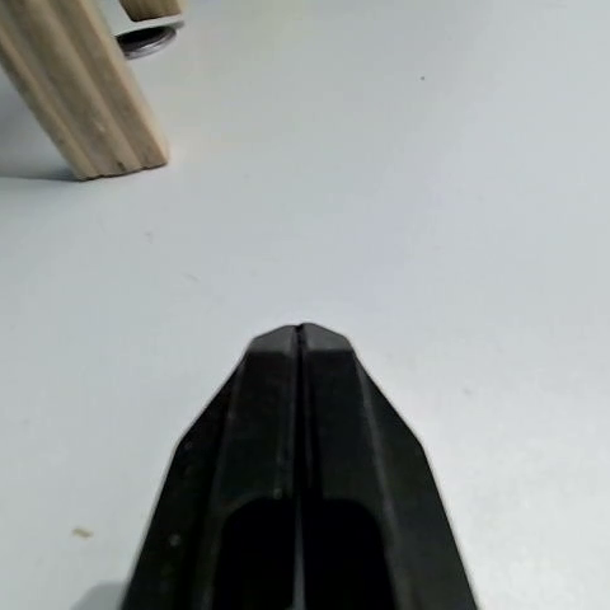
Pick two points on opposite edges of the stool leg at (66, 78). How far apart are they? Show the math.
Physical span ≈ 4.2 cm
Edge pixels: (28, 105), (117, 44)
Apparent span = √((117 - 28)² + (105 - 44)²) = 108 px
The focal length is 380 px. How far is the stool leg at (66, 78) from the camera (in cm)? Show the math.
Depth = focal length × physical span / apparent span = 380 × 4.2 / 108 = 14.8 cm
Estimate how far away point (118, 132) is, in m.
0.152
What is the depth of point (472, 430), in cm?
8.1
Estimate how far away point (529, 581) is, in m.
0.064
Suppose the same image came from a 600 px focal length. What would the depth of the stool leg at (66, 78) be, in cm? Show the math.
Depth = focal length × physical span / apparent span = 600 × 4.2 / 108 = 23.3 cm
